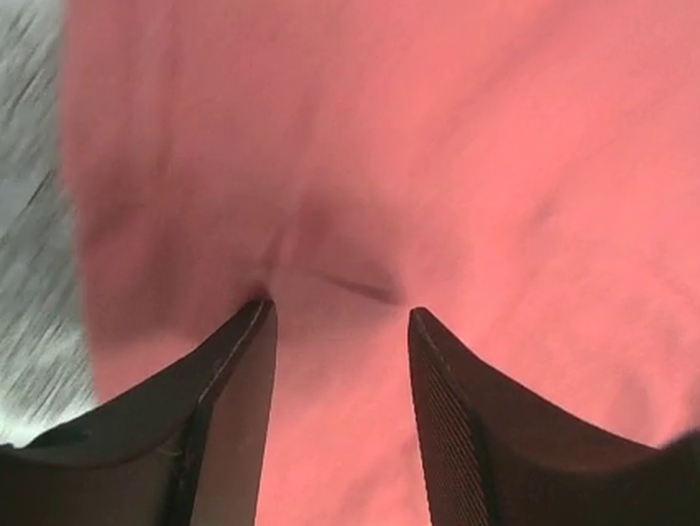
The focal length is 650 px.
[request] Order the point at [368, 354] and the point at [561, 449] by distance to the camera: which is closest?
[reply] The point at [561, 449]
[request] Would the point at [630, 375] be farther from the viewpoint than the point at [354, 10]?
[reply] Yes
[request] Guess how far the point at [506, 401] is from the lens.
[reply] 89 mm
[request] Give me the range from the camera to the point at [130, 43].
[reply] 103 mm
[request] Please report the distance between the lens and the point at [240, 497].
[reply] 107 mm
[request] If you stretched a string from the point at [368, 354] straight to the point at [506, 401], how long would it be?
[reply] 87 mm
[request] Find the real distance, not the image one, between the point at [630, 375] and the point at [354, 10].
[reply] 150 mm
